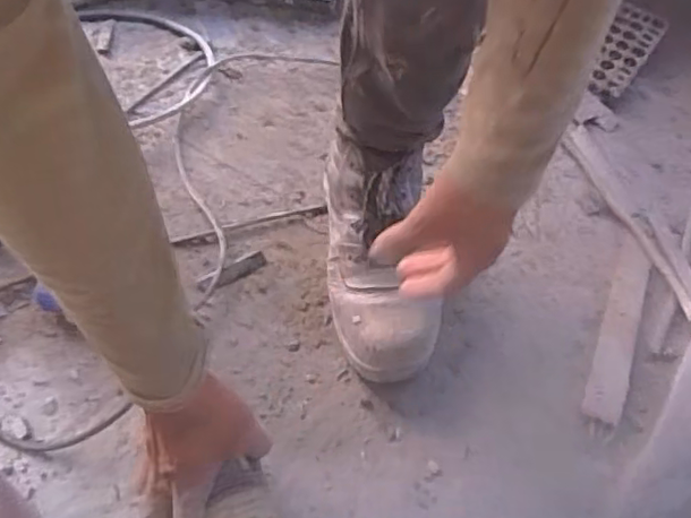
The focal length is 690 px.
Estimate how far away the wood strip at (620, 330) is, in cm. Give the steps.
Opposite edges: (639, 247), (596, 419)
Real span ≈ 17.9 cm
Span in pixels = √((639 − 596)² + (419 − 247)²) = 177 px
Depth = focal length × real span ÷ span in pixels = 690 × 17.9 ÷ 177 = 69.8 cm
